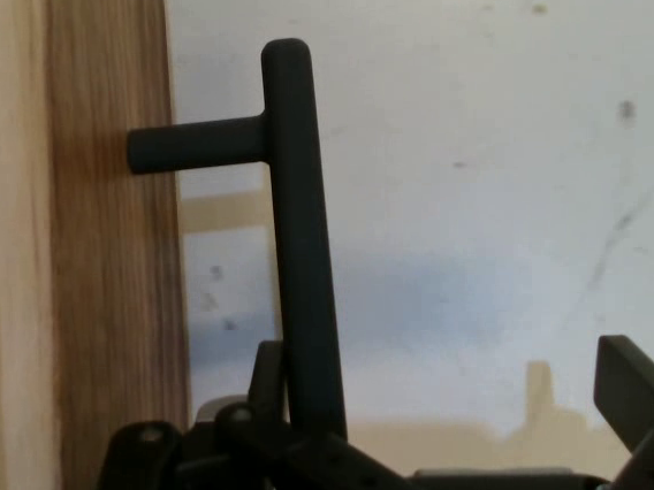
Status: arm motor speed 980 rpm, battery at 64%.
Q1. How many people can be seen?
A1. None

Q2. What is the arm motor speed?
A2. The arm motor speed is 980 rpm.

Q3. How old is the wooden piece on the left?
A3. Can't tell from the photo

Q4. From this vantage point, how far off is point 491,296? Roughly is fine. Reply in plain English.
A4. I'd estimate 25 cm.

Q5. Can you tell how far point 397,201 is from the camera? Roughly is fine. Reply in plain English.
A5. Somewhere near 26 cm.

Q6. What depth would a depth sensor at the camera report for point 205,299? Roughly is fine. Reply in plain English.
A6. Depth: 26 cm.

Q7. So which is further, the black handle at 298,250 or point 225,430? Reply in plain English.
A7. The black handle at 298,250 is the farther one.

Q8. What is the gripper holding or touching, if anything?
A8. It seems to be at the black bar handle

